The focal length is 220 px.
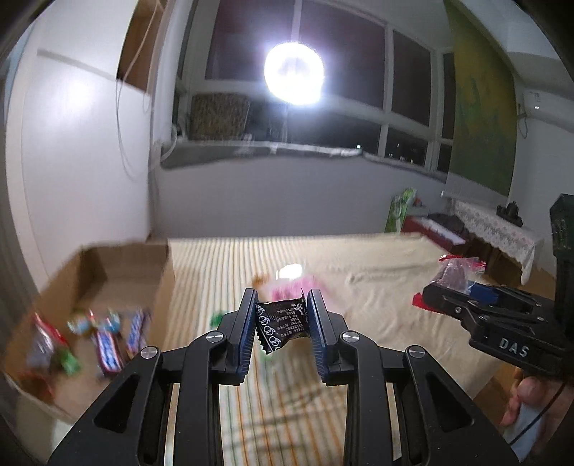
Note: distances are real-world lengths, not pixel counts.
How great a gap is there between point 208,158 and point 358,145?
1353 millimetres

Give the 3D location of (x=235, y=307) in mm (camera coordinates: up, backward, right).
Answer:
(-90, -275, -61)

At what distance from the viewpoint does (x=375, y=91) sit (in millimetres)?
1459

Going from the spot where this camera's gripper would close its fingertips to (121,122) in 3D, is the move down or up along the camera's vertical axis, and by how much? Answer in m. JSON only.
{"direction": "up", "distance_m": 0.341}

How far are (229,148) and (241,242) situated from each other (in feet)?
1.520

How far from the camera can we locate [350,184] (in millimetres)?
918

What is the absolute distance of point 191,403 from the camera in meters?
0.044

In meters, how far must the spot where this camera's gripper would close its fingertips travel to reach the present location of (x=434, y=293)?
0.113

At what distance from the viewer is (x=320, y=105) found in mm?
1432

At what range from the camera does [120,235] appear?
0.488m

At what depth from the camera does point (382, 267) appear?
393 millimetres

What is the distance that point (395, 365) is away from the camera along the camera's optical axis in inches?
2.42

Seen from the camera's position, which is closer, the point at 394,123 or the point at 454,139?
the point at 454,139

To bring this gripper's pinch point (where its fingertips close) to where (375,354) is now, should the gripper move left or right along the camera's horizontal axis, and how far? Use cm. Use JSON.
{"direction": "right", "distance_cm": 3.3}

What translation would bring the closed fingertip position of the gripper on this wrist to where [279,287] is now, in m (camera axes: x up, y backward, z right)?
(-0.025, -0.131, -0.003)

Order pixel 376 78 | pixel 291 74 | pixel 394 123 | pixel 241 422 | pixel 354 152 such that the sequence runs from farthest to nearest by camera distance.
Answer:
pixel 394 123, pixel 376 78, pixel 354 152, pixel 291 74, pixel 241 422

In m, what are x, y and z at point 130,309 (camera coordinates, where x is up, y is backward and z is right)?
(-0.093, -0.229, -0.198)

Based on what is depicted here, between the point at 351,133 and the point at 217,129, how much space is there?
1036 mm

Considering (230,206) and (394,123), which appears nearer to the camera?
(230,206)

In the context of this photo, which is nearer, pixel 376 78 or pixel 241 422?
pixel 241 422

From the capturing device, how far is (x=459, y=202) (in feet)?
3.414

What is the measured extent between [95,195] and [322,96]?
5.247ft

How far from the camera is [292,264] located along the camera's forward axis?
1.265 ft

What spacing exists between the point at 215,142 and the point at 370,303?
73.8 cm

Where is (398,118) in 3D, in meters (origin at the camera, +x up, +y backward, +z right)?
(1.078, -1.577, 1.042)

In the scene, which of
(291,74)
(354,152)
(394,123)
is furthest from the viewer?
(394,123)

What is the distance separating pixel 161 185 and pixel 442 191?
4.774 ft
